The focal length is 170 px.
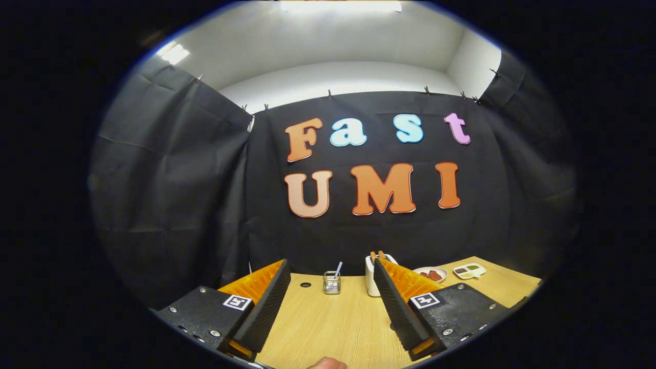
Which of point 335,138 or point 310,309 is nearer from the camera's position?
point 310,309

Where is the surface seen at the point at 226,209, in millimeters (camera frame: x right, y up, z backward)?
(-617, -123, -839)

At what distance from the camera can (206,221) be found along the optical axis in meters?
0.672

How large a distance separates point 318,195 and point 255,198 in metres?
0.407

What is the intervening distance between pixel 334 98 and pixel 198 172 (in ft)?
3.661

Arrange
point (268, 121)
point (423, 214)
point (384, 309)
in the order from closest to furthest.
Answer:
point (384, 309)
point (423, 214)
point (268, 121)

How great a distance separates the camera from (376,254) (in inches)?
32.28

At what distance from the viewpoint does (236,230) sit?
0.844m

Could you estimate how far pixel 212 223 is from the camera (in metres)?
0.720

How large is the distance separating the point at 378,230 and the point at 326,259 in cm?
35.0

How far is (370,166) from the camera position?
90.4 cm

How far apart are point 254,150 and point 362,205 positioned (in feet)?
2.746

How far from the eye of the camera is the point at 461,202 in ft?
2.545

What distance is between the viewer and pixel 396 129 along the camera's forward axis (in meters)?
0.936

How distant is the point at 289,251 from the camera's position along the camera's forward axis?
0.936m

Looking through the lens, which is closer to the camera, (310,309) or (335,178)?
(310,309)

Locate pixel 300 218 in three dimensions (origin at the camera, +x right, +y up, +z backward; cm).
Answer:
(-18.9, -18.3, -95.2)
